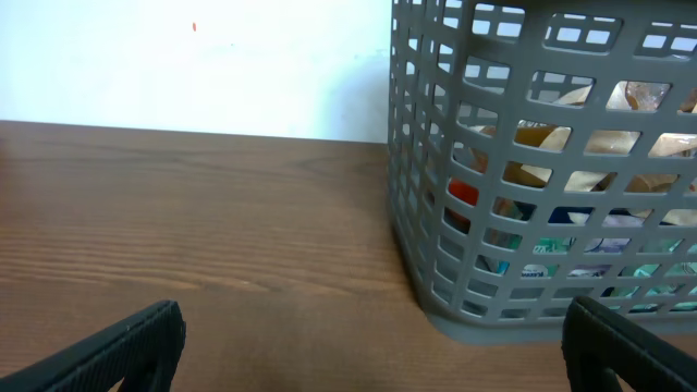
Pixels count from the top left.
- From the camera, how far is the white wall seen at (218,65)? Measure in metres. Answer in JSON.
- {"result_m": 0.554}
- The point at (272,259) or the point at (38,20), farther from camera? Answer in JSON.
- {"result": "point at (38,20)"}
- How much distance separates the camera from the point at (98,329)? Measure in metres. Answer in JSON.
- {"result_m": 0.272}
